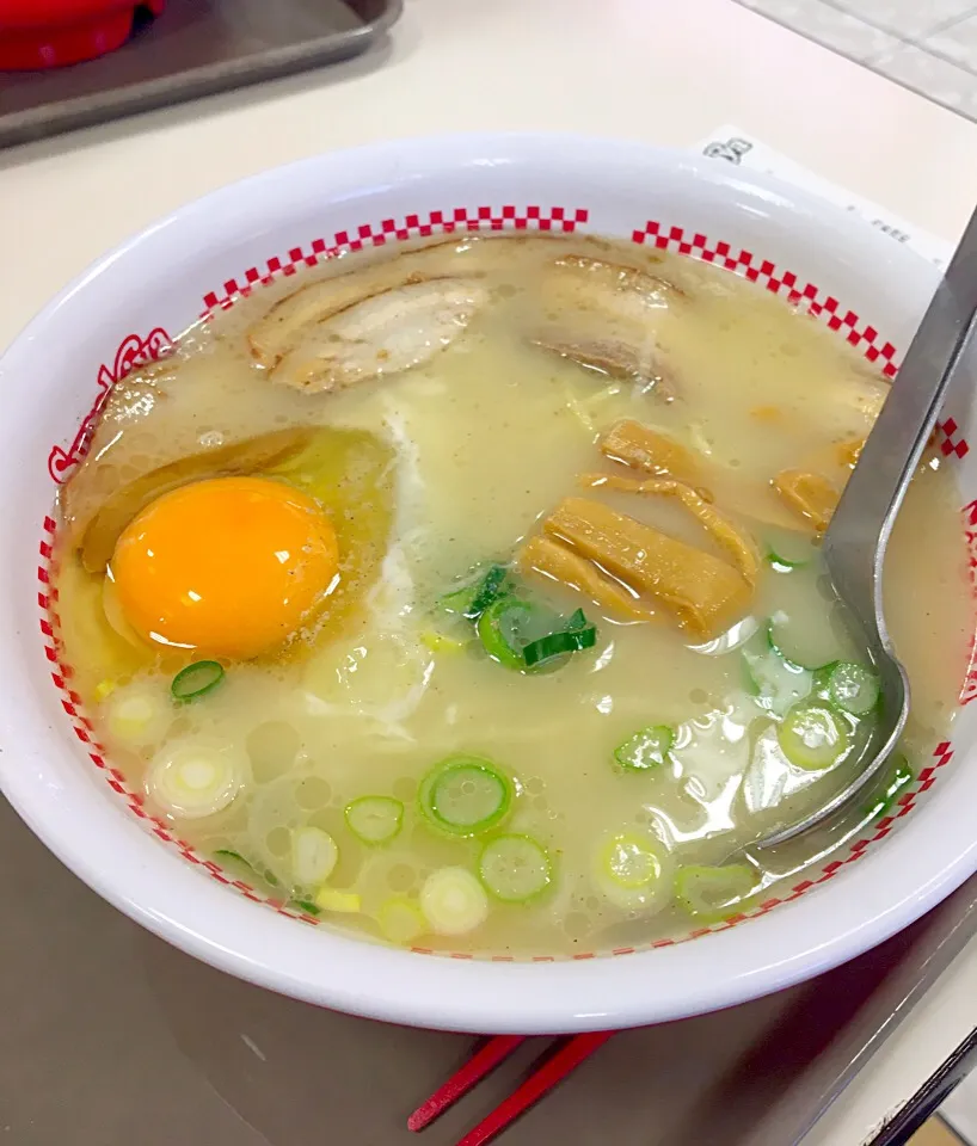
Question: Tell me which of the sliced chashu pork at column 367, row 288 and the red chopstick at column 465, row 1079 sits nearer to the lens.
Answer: Closer: the red chopstick

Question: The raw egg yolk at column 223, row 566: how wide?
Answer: About 0.041 m, judging by the image.

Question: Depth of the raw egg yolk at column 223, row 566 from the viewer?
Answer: Around 0.269 m.

